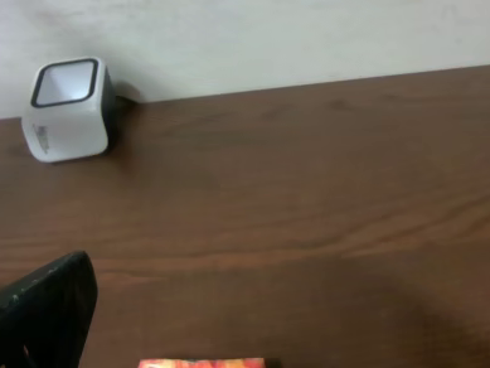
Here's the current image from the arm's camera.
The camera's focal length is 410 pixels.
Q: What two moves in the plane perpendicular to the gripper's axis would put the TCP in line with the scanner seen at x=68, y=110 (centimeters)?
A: Left by 25.5cm and down by 8.6cm.
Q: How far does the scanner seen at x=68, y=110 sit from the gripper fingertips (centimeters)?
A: 44.0cm.
